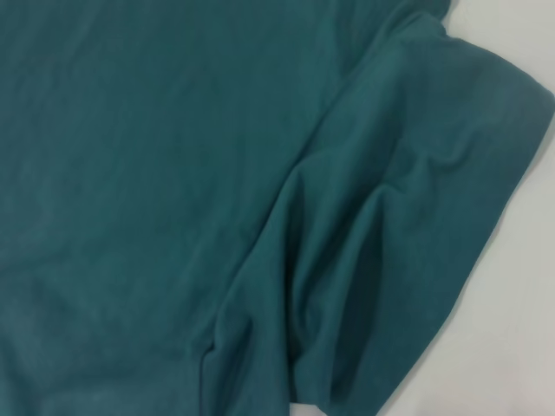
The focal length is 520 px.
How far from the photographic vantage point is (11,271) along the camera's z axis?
0.781 feet

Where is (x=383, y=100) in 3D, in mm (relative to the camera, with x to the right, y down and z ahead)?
(48, -52, 254)

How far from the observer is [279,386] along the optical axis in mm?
219

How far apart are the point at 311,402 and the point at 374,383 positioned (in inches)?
1.11

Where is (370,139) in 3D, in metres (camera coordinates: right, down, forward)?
(0.042, -0.033, 0.249)

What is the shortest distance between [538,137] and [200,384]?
0.191 m

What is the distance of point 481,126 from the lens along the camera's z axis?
0.251 m

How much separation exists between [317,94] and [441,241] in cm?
9.2

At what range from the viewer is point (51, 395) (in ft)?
0.730

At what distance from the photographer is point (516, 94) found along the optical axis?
0.257m

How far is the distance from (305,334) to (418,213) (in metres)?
0.075

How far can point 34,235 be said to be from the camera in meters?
0.242

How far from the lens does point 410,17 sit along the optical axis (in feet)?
0.885

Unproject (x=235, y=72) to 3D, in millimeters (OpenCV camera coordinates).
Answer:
(-24, -69, 264)

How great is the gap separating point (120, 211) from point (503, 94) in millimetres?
191

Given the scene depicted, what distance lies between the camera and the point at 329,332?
0.221 metres

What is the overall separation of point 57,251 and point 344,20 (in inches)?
7.03

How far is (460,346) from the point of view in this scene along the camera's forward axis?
0.228 meters
